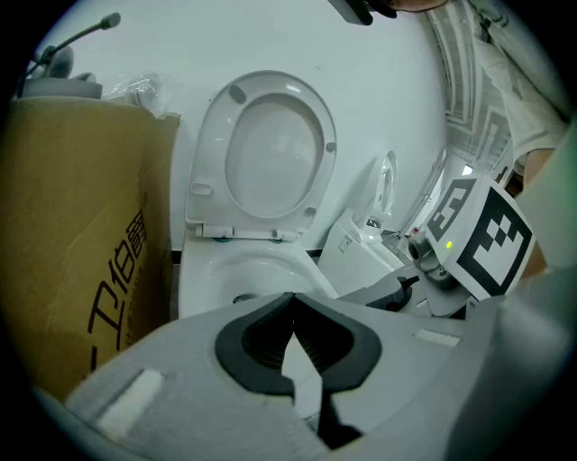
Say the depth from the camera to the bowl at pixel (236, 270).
Around 14.9 in
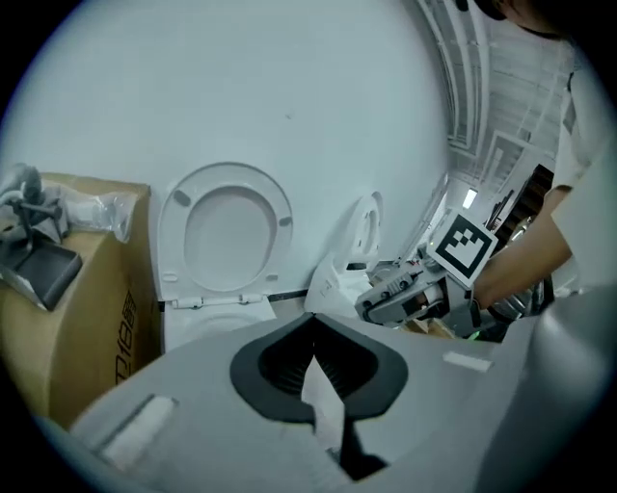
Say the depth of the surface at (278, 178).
Around 22.4 in
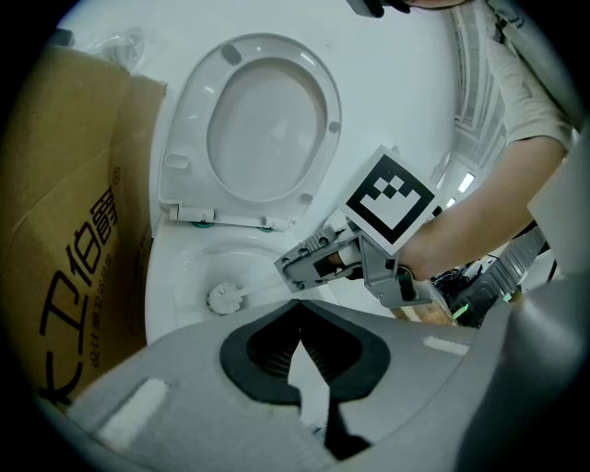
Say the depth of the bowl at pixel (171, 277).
Around 7.0 in
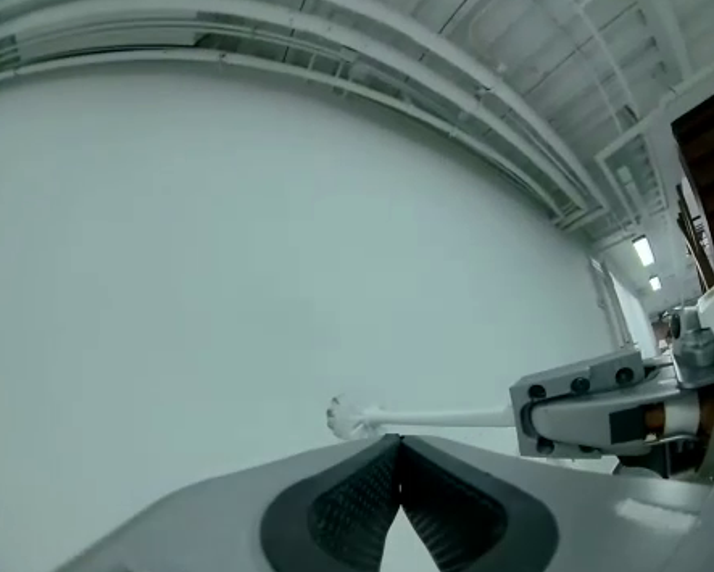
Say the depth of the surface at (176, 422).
Around 16.2 in
